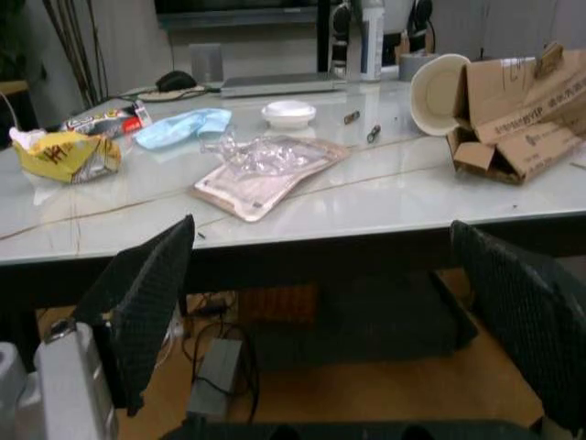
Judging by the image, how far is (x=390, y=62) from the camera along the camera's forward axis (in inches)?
41.60

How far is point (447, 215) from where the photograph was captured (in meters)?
0.259

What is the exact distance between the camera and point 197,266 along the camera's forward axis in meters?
0.245

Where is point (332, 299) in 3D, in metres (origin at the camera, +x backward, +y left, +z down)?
(-1.231, -0.177, 0.254)

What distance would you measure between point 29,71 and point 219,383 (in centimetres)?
260.9

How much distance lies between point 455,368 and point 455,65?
98.7 centimetres

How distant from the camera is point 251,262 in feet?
0.817

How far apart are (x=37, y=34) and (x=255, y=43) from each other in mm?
1679

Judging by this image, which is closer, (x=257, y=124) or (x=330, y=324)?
(x=257, y=124)

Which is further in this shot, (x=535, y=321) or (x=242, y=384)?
(x=242, y=384)

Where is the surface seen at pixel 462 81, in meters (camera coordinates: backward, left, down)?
(-0.320, -0.188, -0.111)

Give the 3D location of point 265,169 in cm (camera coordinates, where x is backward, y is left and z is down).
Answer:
(-34.4, 3.0, -4.3)

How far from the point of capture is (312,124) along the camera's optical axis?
0.502 metres

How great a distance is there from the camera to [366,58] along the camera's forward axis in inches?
30.67

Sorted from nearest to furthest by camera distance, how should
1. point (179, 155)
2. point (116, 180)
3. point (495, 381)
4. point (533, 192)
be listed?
point (533, 192) → point (116, 180) → point (179, 155) → point (495, 381)

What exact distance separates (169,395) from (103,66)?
205.0 centimetres

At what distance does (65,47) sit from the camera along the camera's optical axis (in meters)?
2.027

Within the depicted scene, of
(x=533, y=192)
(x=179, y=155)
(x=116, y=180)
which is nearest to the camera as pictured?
(x=533, y=192)

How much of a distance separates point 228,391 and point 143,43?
221.6 cm

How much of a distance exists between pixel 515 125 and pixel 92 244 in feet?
1.502

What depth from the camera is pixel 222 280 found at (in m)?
0.253

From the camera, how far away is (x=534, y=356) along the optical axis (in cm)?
8.4

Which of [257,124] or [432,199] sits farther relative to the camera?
[257,124]
